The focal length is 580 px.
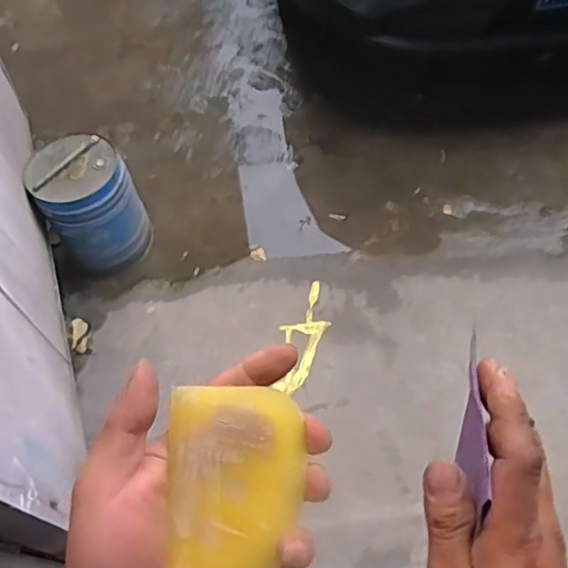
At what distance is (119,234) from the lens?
176.8cm

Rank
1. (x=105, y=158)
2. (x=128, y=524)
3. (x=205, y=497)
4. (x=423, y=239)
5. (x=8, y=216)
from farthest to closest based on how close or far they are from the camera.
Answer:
(x=423, y=239)
(x=105, y=158)
(x=8, y=216)
(x=205, y=497)
(x=128, y=524)

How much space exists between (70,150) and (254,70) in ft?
2.992

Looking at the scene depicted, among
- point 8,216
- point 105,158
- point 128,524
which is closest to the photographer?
point 128,524

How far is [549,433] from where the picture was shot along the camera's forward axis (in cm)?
139.7

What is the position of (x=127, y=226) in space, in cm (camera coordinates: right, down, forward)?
(-47.3, -17.3, 177.4)

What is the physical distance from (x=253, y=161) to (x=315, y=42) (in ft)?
1.646

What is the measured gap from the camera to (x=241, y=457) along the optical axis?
279 millimetres

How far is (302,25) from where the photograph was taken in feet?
7.043

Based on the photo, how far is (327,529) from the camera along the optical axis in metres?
1.218

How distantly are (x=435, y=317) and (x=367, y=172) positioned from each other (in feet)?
2.017

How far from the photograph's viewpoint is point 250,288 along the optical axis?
175.1 cm

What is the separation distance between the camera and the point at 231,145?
211.5 centimetres

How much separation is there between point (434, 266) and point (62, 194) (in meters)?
1.092

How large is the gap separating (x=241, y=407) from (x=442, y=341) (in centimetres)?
137.8

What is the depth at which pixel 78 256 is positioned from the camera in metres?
1.763

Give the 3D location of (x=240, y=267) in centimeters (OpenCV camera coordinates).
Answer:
(-13.6, -5.2, 181.1)

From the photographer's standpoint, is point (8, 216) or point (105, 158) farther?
point (105, 158)

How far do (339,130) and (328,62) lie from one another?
0.258 meters

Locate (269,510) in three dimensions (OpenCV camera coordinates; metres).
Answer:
(-0.007, 0.108, 0.275)

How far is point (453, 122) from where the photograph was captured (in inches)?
80.34

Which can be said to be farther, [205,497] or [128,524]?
[205,497]

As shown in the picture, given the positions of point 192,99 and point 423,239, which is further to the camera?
point 192,99
